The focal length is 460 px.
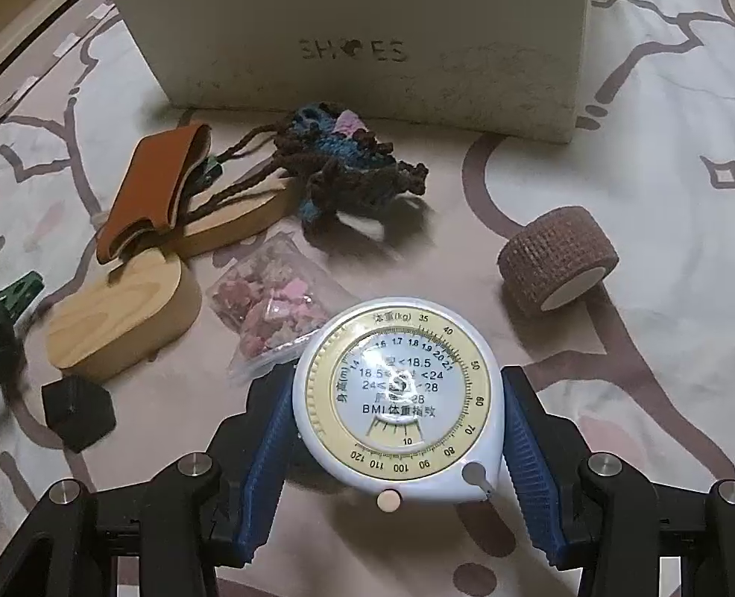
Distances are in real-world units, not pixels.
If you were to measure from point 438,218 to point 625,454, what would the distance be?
0.133 meters

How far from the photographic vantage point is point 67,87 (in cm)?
37.5

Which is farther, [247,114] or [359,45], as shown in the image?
[247,114]

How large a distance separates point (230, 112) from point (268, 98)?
0.038 meters

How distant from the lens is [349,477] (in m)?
0.100

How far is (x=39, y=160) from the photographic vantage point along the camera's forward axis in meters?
0.324

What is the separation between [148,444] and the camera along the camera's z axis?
183 millimetres

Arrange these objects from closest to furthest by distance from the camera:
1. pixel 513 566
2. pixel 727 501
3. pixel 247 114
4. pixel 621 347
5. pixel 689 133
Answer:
pixel 727 501, pixel 513 566, pixel 621 347, pixel 689 133, pixel 247 114

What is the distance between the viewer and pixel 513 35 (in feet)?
0.592

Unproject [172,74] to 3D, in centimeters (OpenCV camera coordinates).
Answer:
(-15.0, -16.4, 29.3)

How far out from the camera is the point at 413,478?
9.8 centimetres

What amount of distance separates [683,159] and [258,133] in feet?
0.821

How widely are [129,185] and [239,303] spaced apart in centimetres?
11.1

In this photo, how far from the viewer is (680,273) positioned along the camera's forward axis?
0.561ft

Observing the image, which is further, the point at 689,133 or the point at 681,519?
the point at 689,133

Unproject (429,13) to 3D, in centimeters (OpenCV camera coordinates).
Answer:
(2.8, -13.5, 18.7)

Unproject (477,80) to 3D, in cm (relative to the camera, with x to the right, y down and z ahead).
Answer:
(5.6, -11.1, 21.2)

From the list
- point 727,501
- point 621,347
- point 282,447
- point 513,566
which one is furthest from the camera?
point 621,347

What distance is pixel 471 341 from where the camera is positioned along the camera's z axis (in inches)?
4.42

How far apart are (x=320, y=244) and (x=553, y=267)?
11.2cm

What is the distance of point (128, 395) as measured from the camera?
0.199m

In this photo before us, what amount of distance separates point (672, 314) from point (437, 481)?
135 mm
